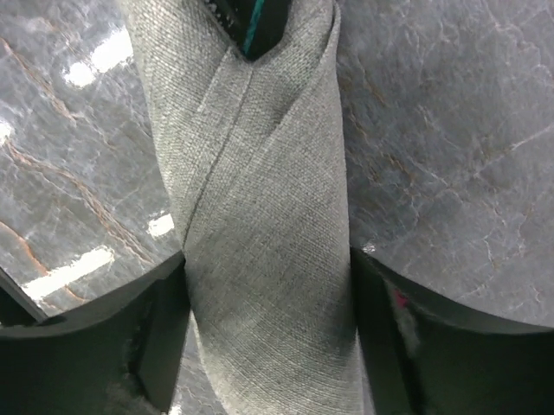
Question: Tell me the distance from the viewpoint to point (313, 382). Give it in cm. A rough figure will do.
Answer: 12

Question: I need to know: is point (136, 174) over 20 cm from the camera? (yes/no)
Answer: No.

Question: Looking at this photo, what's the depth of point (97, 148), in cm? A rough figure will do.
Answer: 13

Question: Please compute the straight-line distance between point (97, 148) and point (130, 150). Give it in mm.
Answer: 13

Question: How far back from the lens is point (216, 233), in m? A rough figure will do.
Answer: 0.10

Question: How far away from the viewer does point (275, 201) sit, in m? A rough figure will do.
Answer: 0.10

